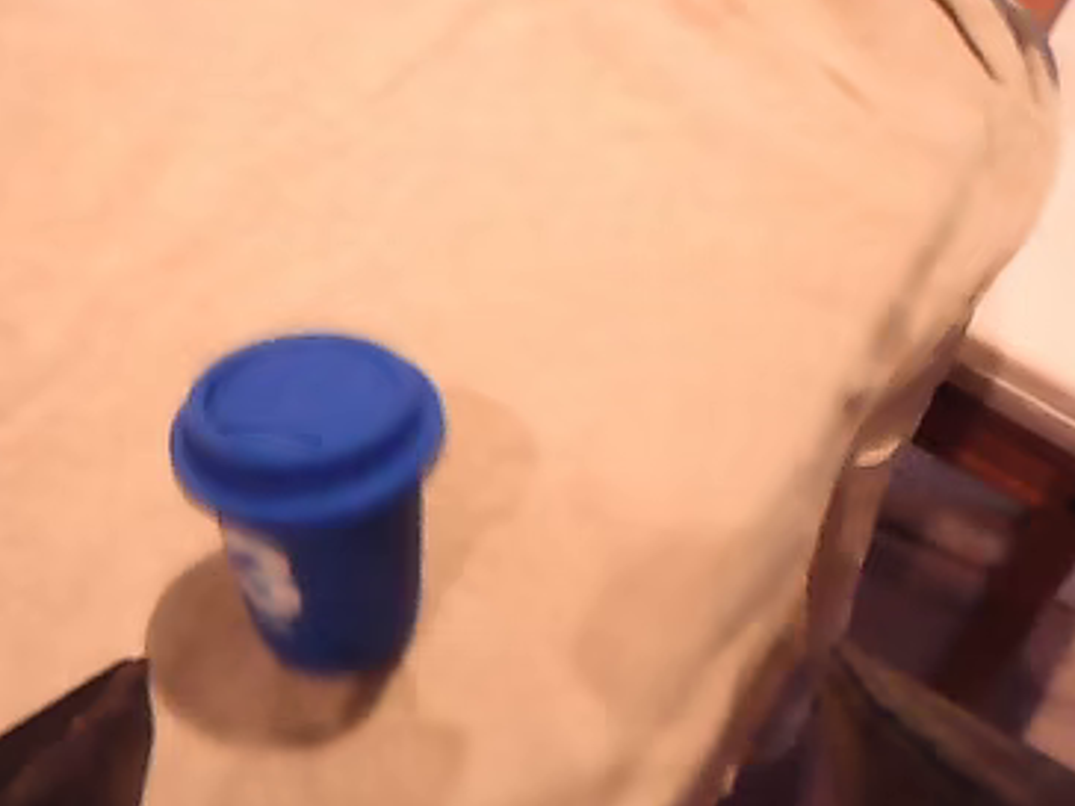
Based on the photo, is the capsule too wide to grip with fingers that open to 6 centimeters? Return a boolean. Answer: false
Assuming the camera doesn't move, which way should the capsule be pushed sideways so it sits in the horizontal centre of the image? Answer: right
